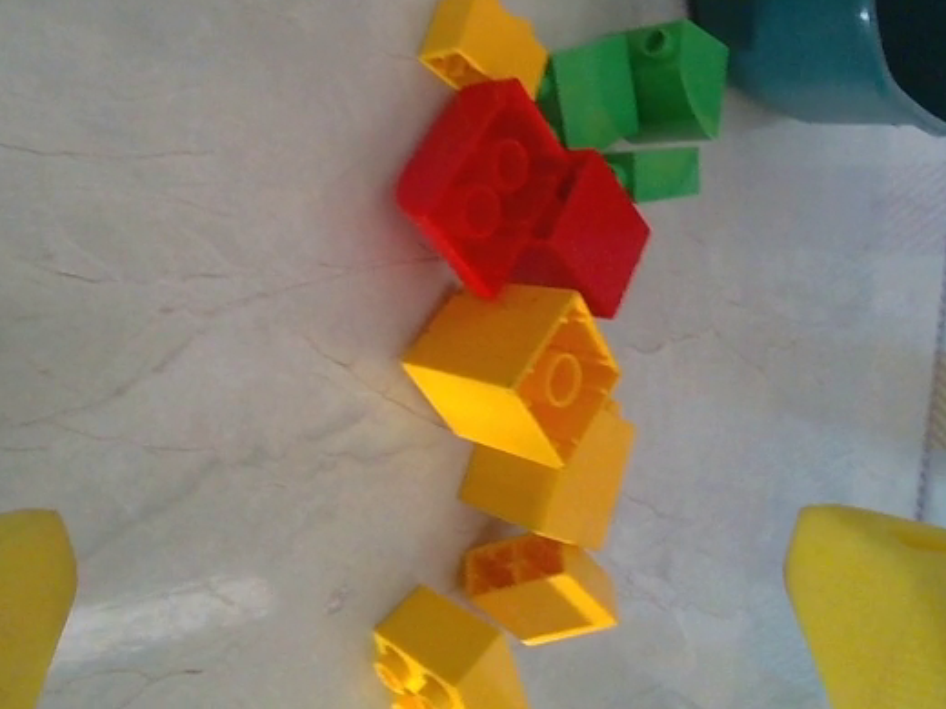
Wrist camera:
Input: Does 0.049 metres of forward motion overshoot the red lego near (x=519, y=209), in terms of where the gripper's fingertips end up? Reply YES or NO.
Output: NO
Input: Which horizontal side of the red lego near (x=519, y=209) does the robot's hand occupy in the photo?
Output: left
